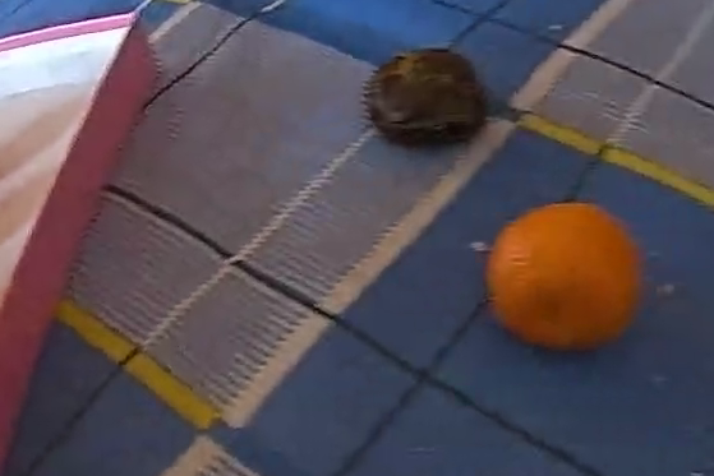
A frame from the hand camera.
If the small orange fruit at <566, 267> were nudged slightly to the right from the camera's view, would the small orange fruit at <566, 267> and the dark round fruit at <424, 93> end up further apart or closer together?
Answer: further apart
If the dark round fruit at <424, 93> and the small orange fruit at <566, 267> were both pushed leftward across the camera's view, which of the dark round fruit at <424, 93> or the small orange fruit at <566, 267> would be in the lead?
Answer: the dark round fruit
